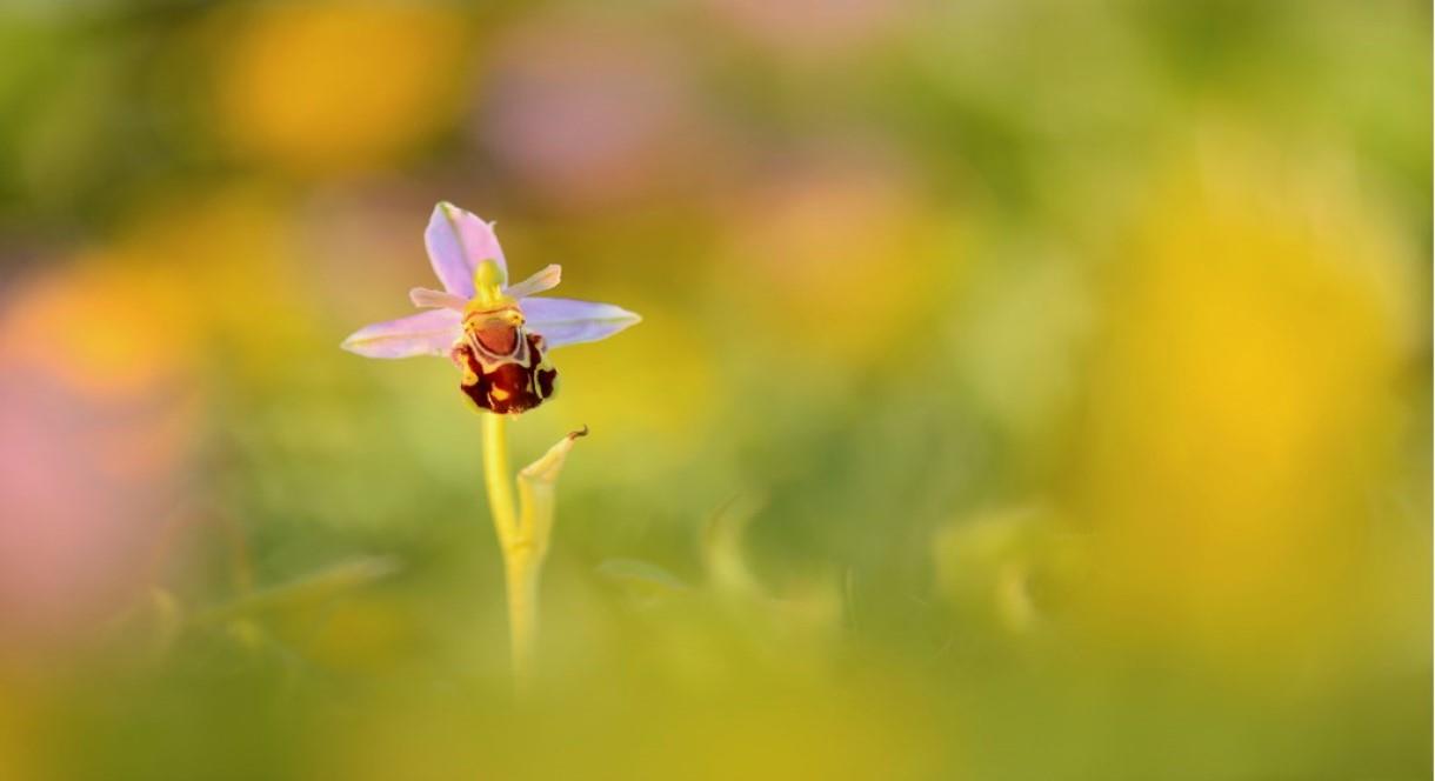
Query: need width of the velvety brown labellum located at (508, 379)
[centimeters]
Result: 1.0
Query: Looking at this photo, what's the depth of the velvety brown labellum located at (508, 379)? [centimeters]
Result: 24.9
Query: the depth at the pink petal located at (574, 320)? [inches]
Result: 10.3
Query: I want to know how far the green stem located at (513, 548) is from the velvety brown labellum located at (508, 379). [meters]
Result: 0.020
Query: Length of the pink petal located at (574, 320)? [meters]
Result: 0.013
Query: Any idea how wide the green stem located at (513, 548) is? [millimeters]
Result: 3
